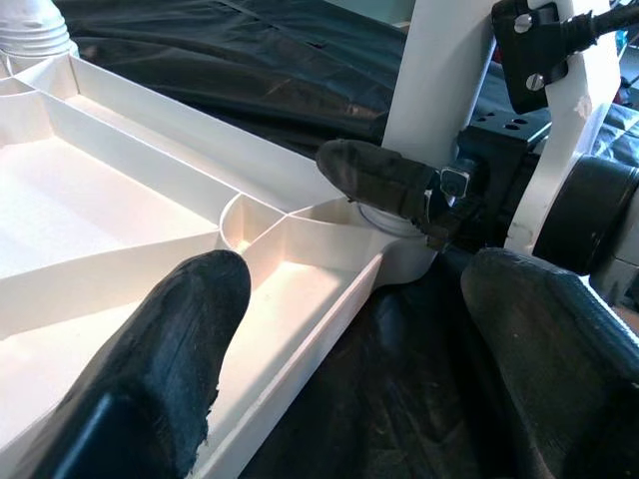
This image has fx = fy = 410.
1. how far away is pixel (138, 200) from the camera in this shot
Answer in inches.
8.7 inches
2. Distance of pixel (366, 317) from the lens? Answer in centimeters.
19.6 centimeters
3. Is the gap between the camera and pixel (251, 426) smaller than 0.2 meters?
yes
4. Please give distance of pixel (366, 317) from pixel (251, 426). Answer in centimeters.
8.6 centimeters
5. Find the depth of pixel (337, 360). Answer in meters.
0.178 meters
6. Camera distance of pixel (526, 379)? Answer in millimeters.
75 millimeters
